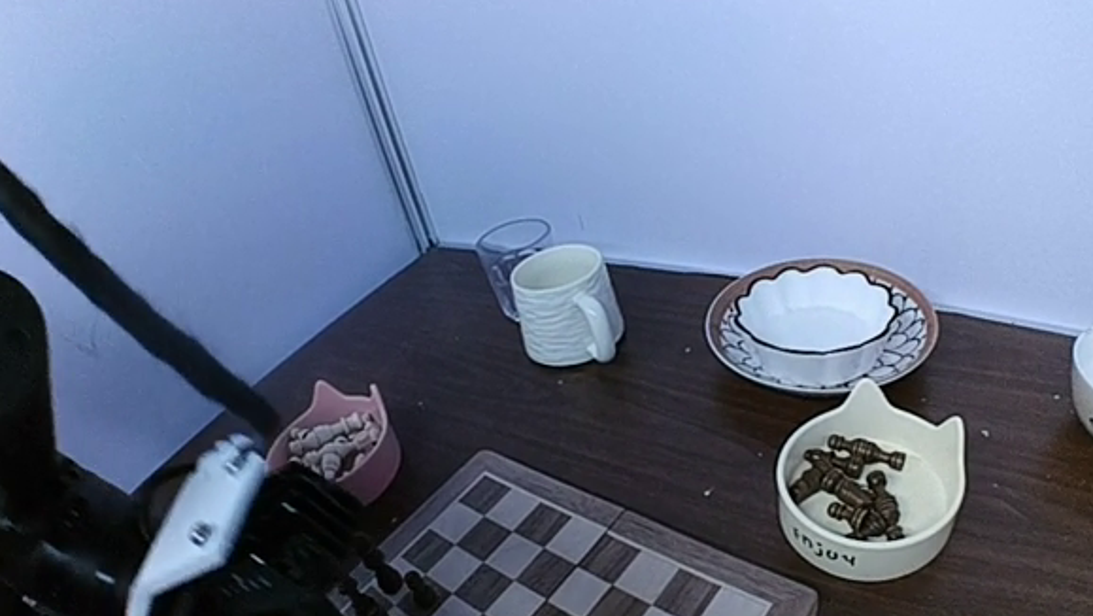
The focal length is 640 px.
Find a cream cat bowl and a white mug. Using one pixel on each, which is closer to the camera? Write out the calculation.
Cream cat bowl: at (931, 484), depth ≈ 39.7 cm
White mug: at (571, 314), depth ≈ 58.3 cm
Comparison: 39.7 < 58.3
Closer to the camera: cream cat bowl
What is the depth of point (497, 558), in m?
0.416
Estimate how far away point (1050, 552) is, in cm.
33.9
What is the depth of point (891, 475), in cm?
40.9
